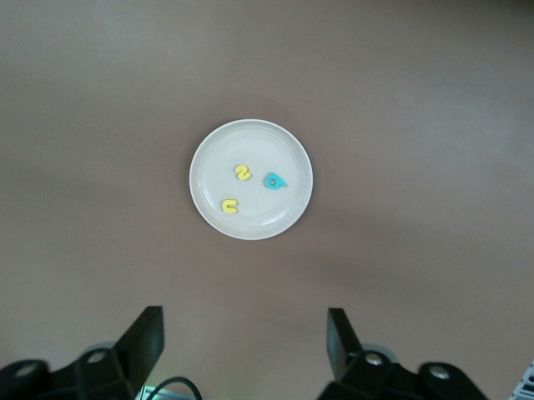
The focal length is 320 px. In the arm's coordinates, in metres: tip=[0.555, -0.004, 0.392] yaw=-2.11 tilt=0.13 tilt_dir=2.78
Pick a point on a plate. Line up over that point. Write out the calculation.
Plate: at (251, 174)
Going straight down, the gripper lands at: (254, 181)
Gap right in the image: about -0.005 m
Gap up in the image: about 0.013 m
Image right, in the arm's axes = (cos(yaw), sin(yaw)) = (cos(-2.11), sin(-2.11)) = (-0.513, -0.858)
Image up, in the arm's axes = (-sin(yaw), cos(yaw)) = (0.858, -0.513)
Move = gap right * image right + gap up * image up = -0.005 * (-0.513, -0.858) + 0.013 * (0.858, -0.513) = (0.014, -0.002) m
Target = tip + move = (0.555, -0.004) + (0.014, -0.002) = (0.569, -0.006) m
Distance to move = sqrt(0.014^2 + (-0.002)^2) = 0.014 m
Lined up before moving (within 0.02 m)? 0.014 < 0.02, so yes
